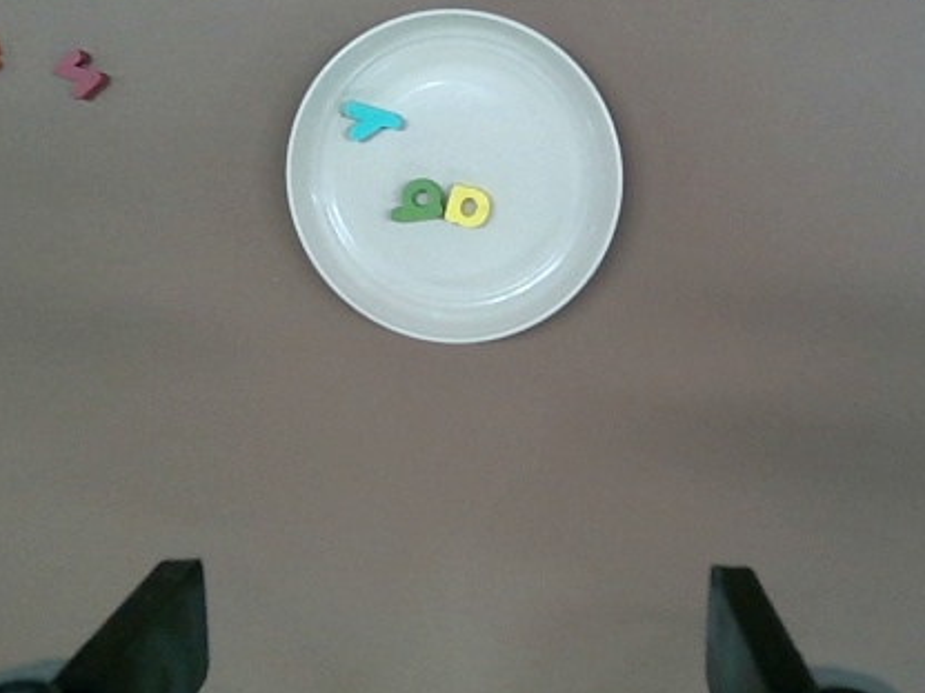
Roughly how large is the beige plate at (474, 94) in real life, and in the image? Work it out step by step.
Real size ~ 20.1 cm
Opposite edges: (285, 176), (623, 176)
Size in the image = 623 - 285 = 338 px
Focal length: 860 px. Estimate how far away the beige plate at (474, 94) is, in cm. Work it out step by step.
Depth = focal length * real size / size in the image = 860 * 20.1 / 338 = 51.1 cm
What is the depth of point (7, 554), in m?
0.612
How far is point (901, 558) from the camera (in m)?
0.583
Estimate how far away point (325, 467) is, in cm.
58.5
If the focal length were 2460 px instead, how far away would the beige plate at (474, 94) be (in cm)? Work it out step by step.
Depth = focal length * real size / size in the image = 2460 * 20.1 / 338 = 146.3 cm
